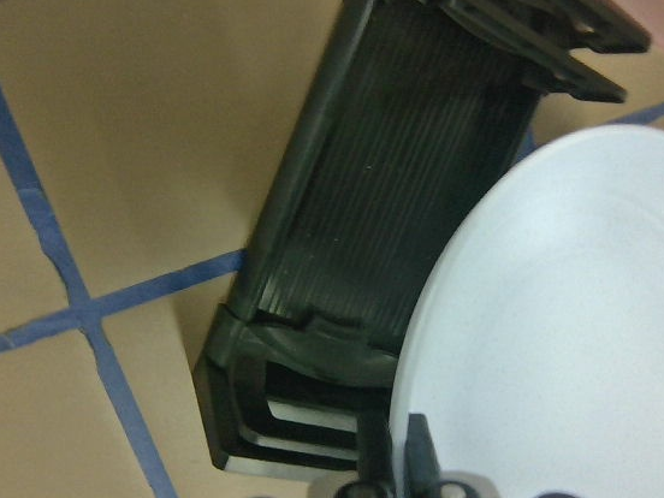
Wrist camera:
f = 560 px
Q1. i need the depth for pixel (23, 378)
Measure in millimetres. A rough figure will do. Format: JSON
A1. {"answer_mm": 247}

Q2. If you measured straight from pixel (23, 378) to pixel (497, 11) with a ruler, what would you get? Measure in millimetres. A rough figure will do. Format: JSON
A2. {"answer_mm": 250}

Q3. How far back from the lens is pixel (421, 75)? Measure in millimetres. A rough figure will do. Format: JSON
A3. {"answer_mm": 251}

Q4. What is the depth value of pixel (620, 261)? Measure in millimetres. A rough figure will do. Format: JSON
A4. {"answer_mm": 206}

